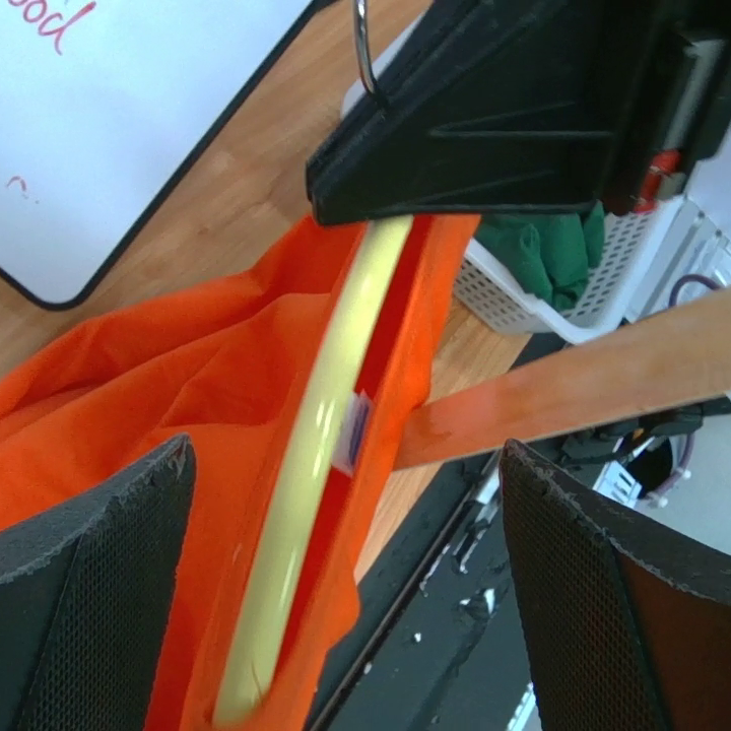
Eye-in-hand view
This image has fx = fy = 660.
Input: So is the whiteboard at (x=30, y=108) left of the fingers, or right of them? Format: JSON
Output: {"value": "left"}
Input: What distance along the pointing axis separates the jaws from the whiteboard at (x=30, y=108) (cm)? Format: JSON
Output: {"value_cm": 29.0}
